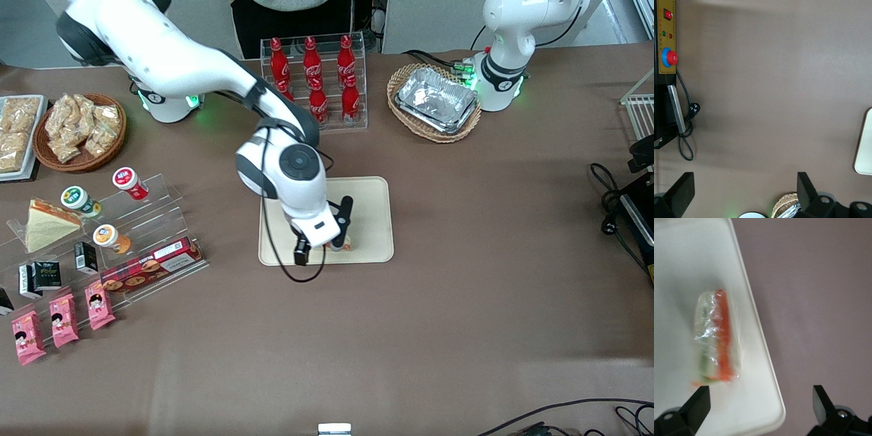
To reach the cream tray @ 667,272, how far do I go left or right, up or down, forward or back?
left by 0.15 m / up by 0.12 m / forward by 0.12 m
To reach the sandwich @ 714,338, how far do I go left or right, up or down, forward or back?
left by 0.07 m / up by 0.02 m / forward by 0.10 m
